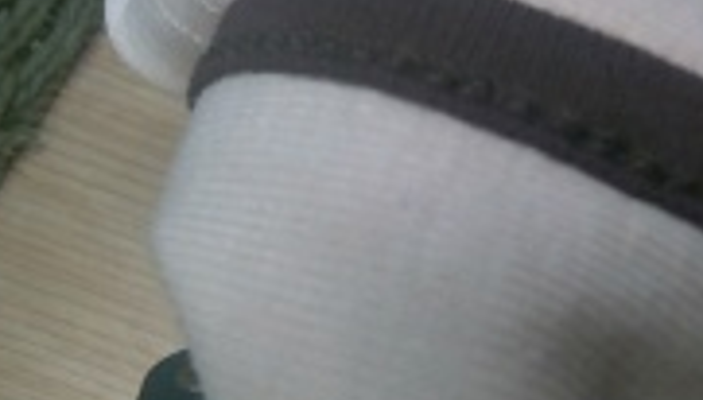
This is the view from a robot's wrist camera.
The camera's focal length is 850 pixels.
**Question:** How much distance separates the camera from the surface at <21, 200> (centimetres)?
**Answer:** Maybe 17.7 cm.

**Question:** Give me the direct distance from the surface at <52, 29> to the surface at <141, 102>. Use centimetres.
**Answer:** Roughly 2.2 cm in a straight line.

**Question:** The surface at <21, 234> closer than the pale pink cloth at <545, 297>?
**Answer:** no

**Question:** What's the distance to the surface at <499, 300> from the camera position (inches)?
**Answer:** About 2.1 in from the camera.

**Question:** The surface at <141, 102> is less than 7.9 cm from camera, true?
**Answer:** no

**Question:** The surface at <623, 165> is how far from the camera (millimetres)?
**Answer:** 53 mm from the camera.

